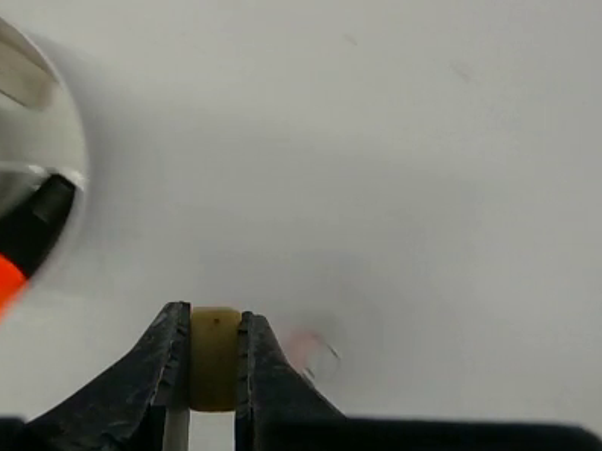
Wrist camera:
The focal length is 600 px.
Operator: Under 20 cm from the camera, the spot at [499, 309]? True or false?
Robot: False
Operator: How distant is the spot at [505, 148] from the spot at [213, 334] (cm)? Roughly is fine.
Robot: Roughly 34 cm
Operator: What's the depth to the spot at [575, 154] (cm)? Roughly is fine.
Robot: Roughly 45 cm
